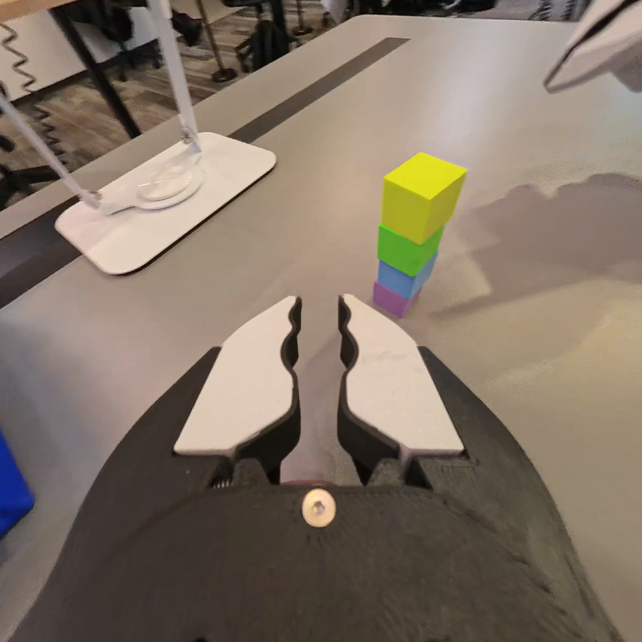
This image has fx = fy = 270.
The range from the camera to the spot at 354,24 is 0.56 m.
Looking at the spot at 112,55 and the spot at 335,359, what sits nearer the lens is the spot at 335,359.
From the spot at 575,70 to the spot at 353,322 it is 0.25 m.
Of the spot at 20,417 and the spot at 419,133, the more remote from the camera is the spot at 419,133.
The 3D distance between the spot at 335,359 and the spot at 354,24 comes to 0.75 m.
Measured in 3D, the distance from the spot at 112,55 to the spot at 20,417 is 4.74 m.
